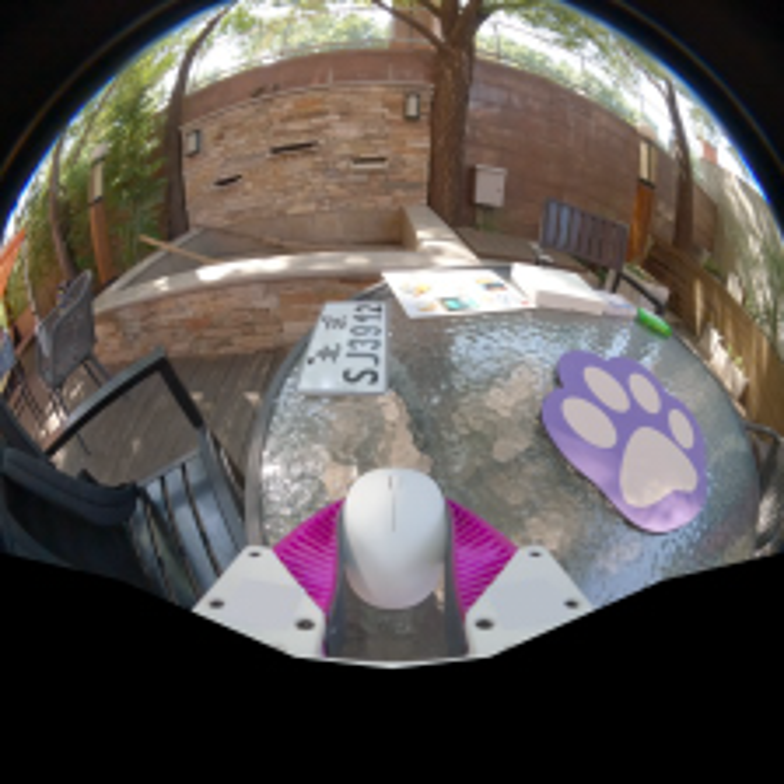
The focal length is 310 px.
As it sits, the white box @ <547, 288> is 2.9 centimeters tall.
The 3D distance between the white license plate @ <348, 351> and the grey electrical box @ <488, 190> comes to 316.7 centimeters.
